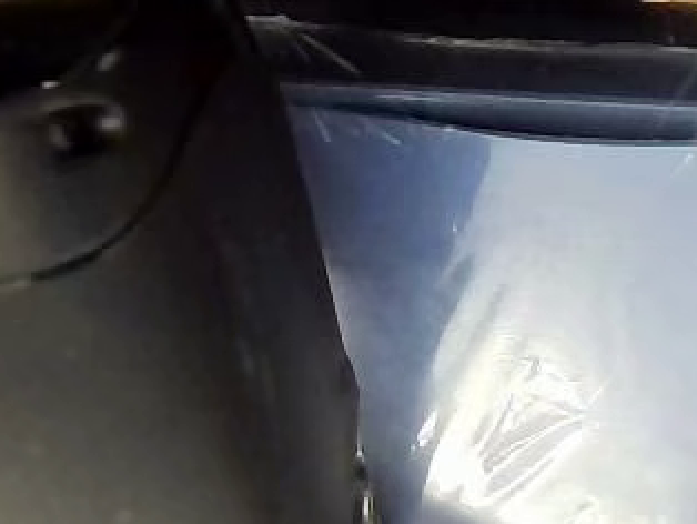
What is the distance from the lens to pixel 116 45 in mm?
41

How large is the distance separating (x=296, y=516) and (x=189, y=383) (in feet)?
0.062

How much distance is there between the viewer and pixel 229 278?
0.050 m

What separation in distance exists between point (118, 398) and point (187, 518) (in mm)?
13

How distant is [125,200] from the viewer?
1.71 inches

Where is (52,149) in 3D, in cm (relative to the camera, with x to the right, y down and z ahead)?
(-1.8, -0.7, 4.0)

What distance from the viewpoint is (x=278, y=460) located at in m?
0.058

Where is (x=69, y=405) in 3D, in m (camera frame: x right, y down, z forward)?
(-0.019, 0.010, 0.049)

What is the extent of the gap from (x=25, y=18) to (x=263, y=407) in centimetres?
3.3

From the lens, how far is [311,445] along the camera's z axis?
6.2cm

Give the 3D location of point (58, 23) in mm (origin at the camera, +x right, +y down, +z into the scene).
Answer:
(-19, -15, 42)

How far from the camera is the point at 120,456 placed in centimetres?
5.1

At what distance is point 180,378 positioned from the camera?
5.0 cm

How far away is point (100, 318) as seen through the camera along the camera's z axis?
4.6 cm

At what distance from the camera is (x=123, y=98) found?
4.1 cm
